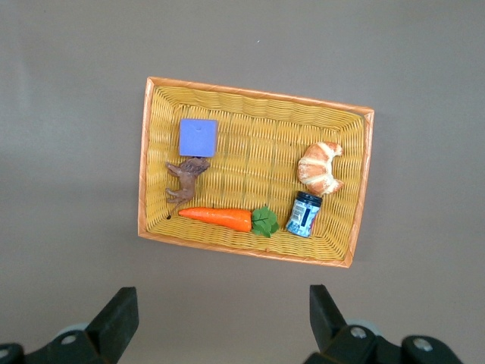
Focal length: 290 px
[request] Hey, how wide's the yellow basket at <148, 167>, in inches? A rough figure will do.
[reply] 15 inches
